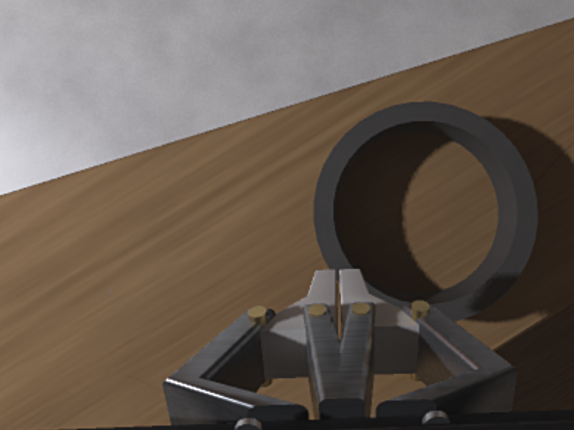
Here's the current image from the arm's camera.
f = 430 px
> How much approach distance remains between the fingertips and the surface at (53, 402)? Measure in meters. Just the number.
0.043
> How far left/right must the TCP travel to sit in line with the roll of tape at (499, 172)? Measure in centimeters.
7.1 right
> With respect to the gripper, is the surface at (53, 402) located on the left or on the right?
left
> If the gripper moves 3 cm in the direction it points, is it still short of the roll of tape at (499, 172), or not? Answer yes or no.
Yes.
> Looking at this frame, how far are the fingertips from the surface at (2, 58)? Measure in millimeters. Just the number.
212
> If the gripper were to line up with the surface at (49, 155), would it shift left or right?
left
